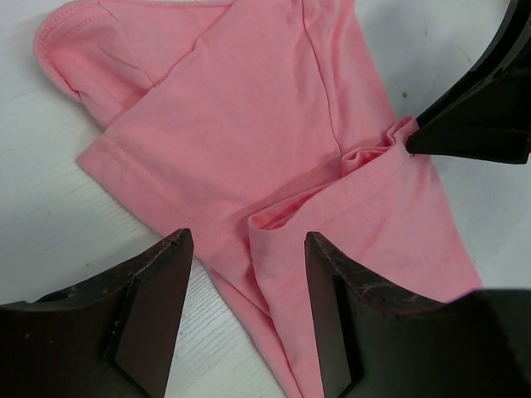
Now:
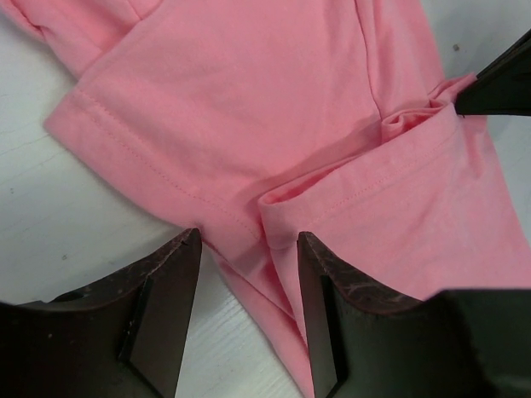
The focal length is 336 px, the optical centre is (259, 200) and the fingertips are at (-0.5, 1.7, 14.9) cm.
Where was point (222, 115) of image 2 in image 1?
[213, 154]
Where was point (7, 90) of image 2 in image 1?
[49, 136]
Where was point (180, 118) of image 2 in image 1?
[181, 156]
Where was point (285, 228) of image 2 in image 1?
[266, 244]
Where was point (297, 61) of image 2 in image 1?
[273, 110]
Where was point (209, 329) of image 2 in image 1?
[198, 326]
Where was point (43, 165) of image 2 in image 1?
[74, 192]
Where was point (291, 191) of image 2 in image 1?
[270, 214]
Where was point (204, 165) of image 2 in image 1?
[198, 193]
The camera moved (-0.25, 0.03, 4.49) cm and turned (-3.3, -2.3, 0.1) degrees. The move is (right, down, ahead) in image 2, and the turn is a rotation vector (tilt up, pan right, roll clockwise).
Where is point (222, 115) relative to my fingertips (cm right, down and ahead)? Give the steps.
Same point in image 1: (213, 154)
Lens distortion: small
Without the rotation = (213, 154) rotated by (3.3, 2.3, -0.1) degrees = (226, 134)
Parallax in y = 134 - 115 = 19 px
Pixels from centre = 134 - 200 = -66 px
Depth = (focal length × move down - pixels from centre × move ahead) / parallax = (336 × 0.03 - (-66) × 4.49) / 19 = (10.08 - (-296.34)) / 19 = 306.42 / 19 = 16.1 cm
Right of the camera = (x - centre x) × depth / focal length = (222 - 259) × 16.1 / 336 = -1.8 cm
Down from the camera = (y - centre y) × depth / focal length = (115 - 200) × 16.1 / 336 = -4.1 cm
From the fingertips = (right, down, depth) - fingertips = (-1.8, -4.1, 16.1) - (-0.5, 1.7, 14.9) = (-1.3, -5.8, 1.2) cm
Would closing now pinch that exact spot? no
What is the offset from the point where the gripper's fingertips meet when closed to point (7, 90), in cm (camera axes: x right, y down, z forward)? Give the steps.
Same point in image 1: (49, 136)
Lens distortion: small
Without the rotation = (49, 136) rotated by (3.3, 2.3, -0.1) degrees = (65, 118)
Parallax in x = 65 - 7 = 58 px
Pixels from centre = 65 - 259 = -194 px
Depth = (focal length × move right - pixels from centre × move ahead) / parallax = (336 × (-0.25) - (-194) × 4.49) / 58 = (-84 - (-871.06)) / 58 = 787.06 / 58 = 13.6 cm
Right of the camera ≈ -10.4 cm
Down from the camera ≈ -4.5 cm
From the fingertips = (right, down, depth) - fingertips = (-10.4, -4.5, 13.6) - (-0.5, 1.7, 14.9) = (-9.9, -6.2, -1.3) cm
Would closing now pinch that exact spot? no
